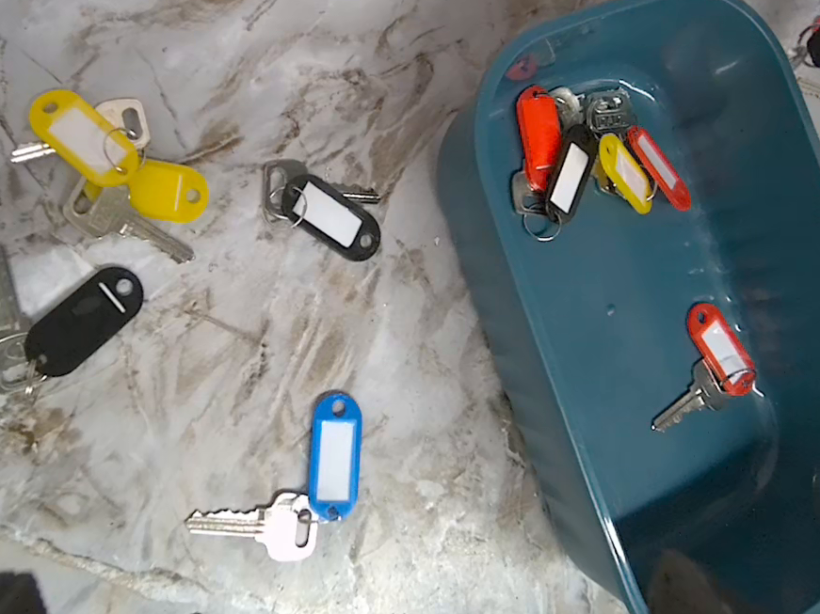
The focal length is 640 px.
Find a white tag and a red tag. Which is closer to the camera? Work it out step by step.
White tag: pixel (318, 209), depth ≈ 27.5 cm
Red tag: pixel (727, 357), depth ≈ 32.3 cm
Depths: 27.5 < 32.3
Answer: white tag
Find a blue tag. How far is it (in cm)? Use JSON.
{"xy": [337, 413], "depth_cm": 27.0}
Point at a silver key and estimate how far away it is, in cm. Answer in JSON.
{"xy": [281, 527], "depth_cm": 25.9}
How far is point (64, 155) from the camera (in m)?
0.246
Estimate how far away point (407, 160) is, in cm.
29.4
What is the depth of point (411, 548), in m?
0.274
